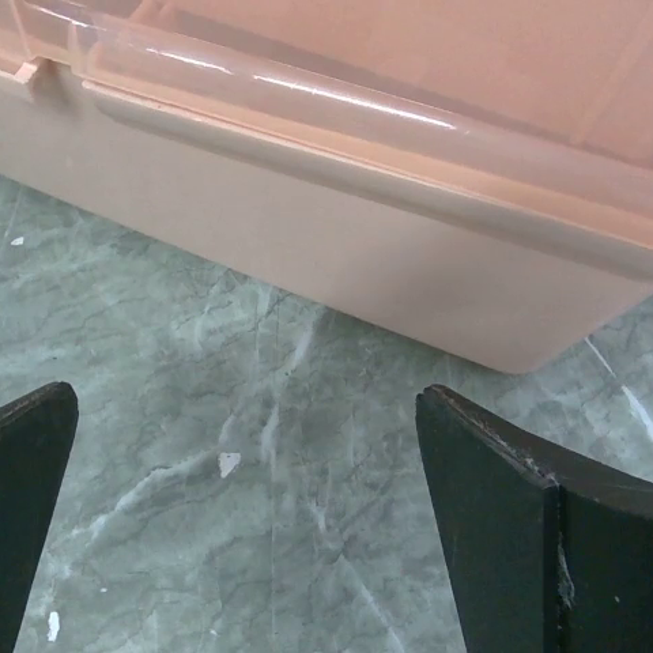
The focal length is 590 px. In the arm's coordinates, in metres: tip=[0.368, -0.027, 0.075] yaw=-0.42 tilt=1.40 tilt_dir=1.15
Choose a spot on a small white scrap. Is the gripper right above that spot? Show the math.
Small white scrap: at (227, 459)
Where the gripper would land: (253, 474)
Offset right in the picture ≈ -0.009 m
Offset up in the picture ≈ 0.005 m
Picture right, in the arm's axes = (cos(yaw), sin(yaw)) = (cos(-0.42), sin(-0.42)) = (0.913, -0.408)
Picture up, in the arm's axes = (-sin(yaw), cos(yaw)) = (0.408, 0.913)
Move = offset right × picture right + offset up × picture up = -0.009 × (0.913, -0.408) + 0.005 × (0.408, 0.913) = (-0.006, 0.008) m
Goal = tip + move = (0.368, -0.027) + (-0.006, 0.008) = (0.362, -0.019) m
Length of the move = √((-0.006)² + 0.008²) = 0.010 m
Lined up (within 0.02 m)? 0.010 < 0.02, so yes
